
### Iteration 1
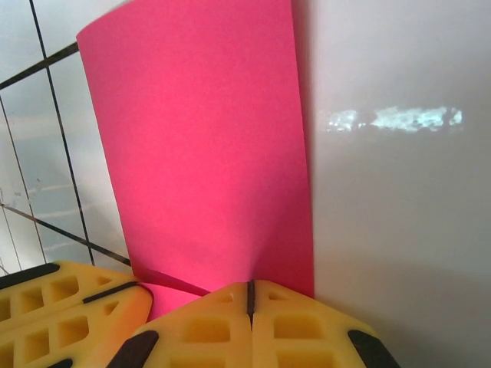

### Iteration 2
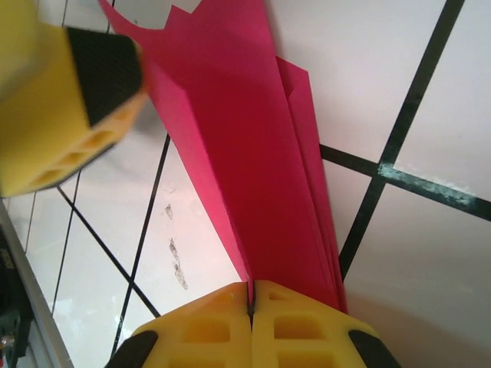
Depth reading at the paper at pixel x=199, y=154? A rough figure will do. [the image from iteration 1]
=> Approximately 9cm.
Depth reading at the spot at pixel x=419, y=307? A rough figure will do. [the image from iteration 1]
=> Close to 6cm.
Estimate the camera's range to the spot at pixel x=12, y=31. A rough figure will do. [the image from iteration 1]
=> 17cm.
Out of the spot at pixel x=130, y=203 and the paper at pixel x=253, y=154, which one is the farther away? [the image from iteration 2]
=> the spot at pixel x=130, y=203
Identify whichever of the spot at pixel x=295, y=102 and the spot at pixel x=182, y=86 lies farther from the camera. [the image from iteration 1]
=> The more distant is the spot at pixel x=182, y=86.
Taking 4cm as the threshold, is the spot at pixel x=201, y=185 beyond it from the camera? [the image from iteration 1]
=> yes
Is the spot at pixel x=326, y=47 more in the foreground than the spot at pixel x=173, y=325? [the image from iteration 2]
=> no
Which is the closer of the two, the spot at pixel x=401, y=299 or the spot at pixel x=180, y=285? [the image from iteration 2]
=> That would be the spot at pixel x=401, y=299.
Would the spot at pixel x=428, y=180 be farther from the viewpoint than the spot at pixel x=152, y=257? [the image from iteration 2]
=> no
